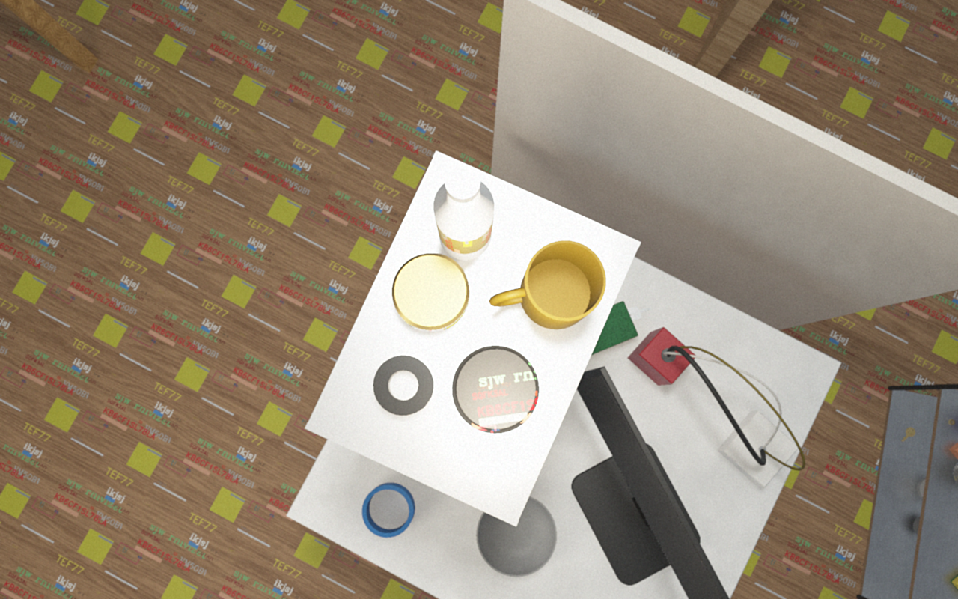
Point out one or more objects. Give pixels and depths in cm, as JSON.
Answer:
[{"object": "bowl", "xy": [519, 541], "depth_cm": 154.9}]

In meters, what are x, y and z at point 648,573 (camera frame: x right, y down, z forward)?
(0.307, 0.496, 1.538)

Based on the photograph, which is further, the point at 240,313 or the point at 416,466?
the point at 240,313

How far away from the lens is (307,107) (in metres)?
2.51

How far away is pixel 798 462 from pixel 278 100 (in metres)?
1.83

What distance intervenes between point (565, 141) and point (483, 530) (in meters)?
0.73

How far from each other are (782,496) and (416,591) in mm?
1057

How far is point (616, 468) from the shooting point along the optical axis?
1560mm

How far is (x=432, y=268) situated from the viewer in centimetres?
91.8

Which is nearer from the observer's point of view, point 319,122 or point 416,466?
point 416,466

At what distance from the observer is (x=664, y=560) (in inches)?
60.66

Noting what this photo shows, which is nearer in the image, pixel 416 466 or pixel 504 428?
pixel 504 428

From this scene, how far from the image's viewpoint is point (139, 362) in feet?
7.94

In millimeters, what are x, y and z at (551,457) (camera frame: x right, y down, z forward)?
(134, 293, 1571)

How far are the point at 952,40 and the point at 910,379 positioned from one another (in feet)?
3.38

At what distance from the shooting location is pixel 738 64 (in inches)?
99.68

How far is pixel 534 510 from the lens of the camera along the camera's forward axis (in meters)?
1.55

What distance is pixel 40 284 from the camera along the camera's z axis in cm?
244.3
